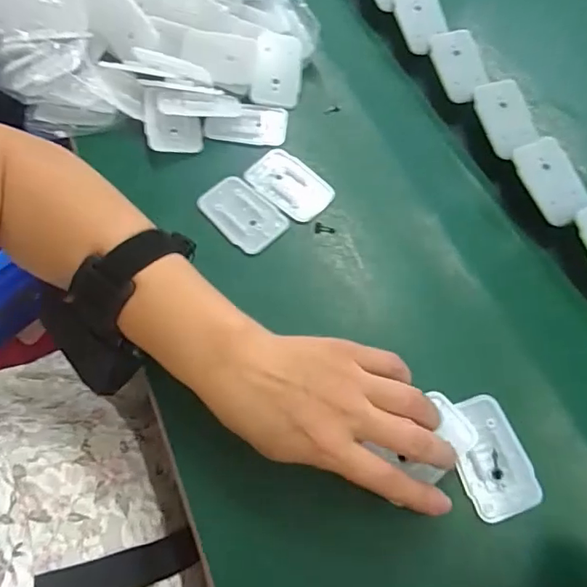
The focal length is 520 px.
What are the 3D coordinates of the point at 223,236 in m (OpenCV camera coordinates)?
(-0.054, -0.045, 0.399)

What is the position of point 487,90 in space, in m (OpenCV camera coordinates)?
(0.164, -0.170, 0.413)

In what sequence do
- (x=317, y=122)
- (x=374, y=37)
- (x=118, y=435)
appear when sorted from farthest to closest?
1. (x=374, y=37)
2. (x=317, y=122)
3. (x=118, y=435)

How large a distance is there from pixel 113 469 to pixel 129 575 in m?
0.07

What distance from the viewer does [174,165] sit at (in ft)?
1.41

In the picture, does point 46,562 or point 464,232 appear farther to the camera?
point 464,232

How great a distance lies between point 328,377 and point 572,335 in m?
0.24

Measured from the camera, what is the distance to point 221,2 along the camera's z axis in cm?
44.6

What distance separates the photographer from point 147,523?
1.182ft

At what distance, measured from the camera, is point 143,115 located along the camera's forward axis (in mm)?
430

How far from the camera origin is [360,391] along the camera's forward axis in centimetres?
28.7

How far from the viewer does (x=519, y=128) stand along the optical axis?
1.377ft

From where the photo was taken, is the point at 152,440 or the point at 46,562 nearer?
the point at 46,562

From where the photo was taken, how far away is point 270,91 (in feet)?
1.47

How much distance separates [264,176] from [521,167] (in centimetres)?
20.4

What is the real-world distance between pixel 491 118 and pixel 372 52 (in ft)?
0.47

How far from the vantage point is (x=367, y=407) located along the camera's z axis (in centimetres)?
28.5

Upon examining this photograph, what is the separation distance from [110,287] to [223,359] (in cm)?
7.6

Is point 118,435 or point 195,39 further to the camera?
point 195,39

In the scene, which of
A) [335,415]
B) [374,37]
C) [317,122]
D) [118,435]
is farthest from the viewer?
[374,37]

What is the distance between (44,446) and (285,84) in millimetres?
339

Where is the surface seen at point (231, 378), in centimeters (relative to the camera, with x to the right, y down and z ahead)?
(-3.4, 4.6, 29.6)

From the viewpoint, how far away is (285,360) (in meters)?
0.30
